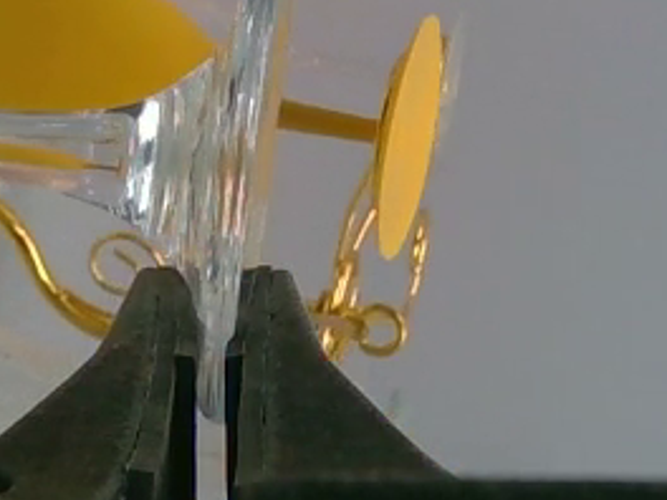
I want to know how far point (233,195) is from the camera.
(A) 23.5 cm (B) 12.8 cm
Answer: (B)
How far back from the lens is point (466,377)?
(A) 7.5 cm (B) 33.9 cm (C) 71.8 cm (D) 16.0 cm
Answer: (C)
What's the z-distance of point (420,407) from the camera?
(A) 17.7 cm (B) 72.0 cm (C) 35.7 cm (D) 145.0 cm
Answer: (B)
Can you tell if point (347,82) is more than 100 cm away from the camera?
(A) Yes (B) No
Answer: (B)
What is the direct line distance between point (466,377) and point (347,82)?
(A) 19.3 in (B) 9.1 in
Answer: (B)
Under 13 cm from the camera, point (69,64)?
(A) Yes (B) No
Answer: (B)
